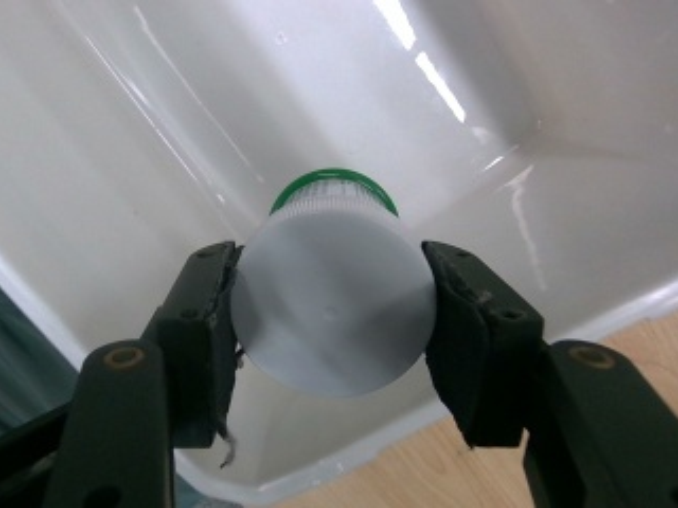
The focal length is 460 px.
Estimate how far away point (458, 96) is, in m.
0.206
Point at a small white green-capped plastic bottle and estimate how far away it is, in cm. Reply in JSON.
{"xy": [333, 291], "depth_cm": 7.7}
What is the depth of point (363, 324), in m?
0.078
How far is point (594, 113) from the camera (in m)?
0.173
